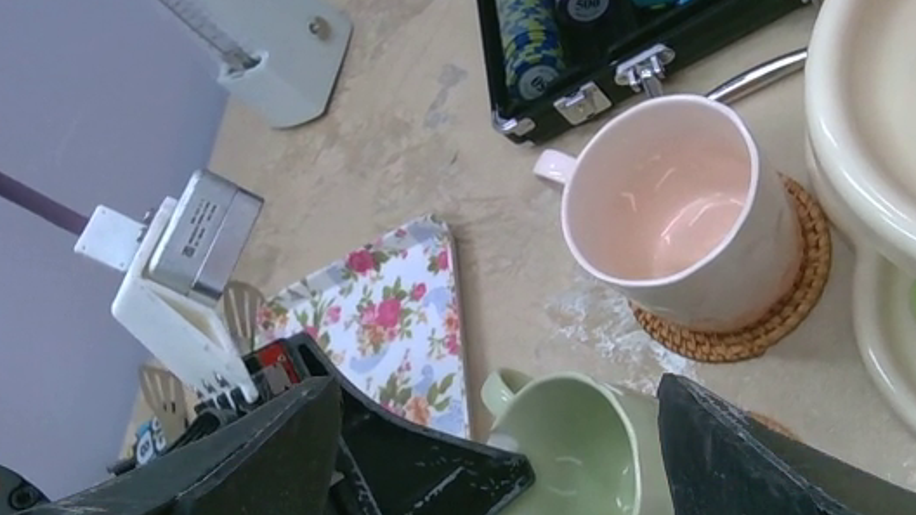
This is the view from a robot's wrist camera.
Question for the scene: gripper goes 30 centimetres ahead in its facing direction — is the wicker coaster at 713,347 still beyond it? True or false?
Answer:
false
In the left-right direction, how far is the wicker coaster at 713,347 from the fingers?
Answer:
10.8 centimetres right
